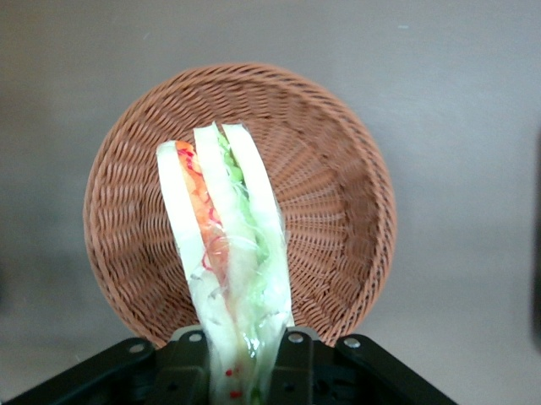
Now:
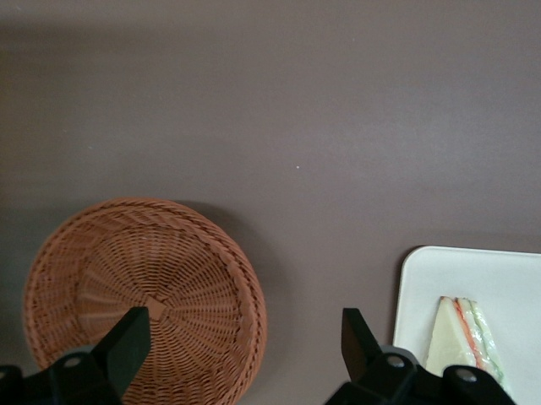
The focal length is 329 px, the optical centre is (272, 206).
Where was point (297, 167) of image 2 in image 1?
[403, 27]
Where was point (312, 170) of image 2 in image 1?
[421, 29]
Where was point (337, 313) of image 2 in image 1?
[466, 209]
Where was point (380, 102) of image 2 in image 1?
out of view
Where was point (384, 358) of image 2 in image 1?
on the gripper
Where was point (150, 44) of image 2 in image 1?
out of view
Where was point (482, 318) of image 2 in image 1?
out of view
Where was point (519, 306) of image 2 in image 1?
out of view
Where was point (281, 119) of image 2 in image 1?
out of view
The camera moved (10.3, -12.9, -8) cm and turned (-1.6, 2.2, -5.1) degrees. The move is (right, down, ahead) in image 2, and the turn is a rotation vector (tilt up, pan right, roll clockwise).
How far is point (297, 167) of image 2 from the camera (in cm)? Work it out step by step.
In image 1: (403, 27)
Lens distortion: small
With the camera's turn undone = (403, 27) rotated by (1.6, -2.2, 5.1) degrees = (406, 30)
Shift in y = 30 - 167 = -137 px
Pixels from centre = 30 - 206 = -176 px
Depth = (focal length * move down - pixels from centre * move ahead) / shift = (329 * (-12.9) - (-176) * (-8)) / (-137) = (-4244.1 - 1408) / (-137) = -5652.1 / (-137) = 41.3 cm
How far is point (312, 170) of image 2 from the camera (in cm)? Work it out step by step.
In image 1: (421, 29)
Lens distortion: small
With the camera's turn undone = (421, 29) rotated by (1.6, -2.2, 5.1) degrees = (424, 34)
Shift in y = 34 - 170 = -136 px
Pixels from centre = 34 - 206 = -172 px
Depth = (focal length * move down - pixels from centre * move ahead) / shift = (329 * (-12.9) - (-172) * (-8)) / (-136) = (-4244.1 - 1376) / (-136) = -5620.1 / (-136) = 41.3 cm
